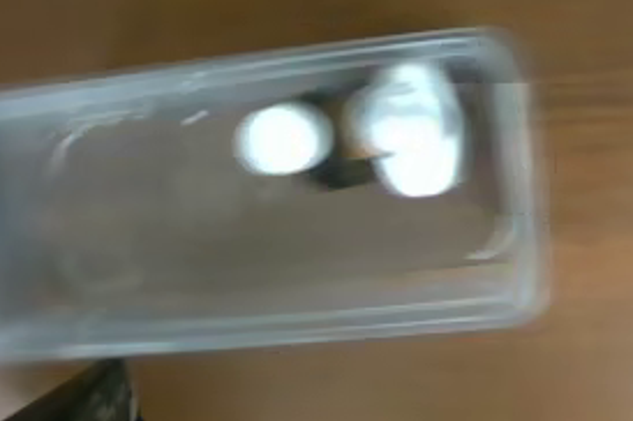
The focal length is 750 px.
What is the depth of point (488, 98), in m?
0.428
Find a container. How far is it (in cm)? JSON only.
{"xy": [93, 241], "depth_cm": 47.2}
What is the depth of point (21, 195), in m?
0.480
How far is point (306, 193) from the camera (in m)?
0.447
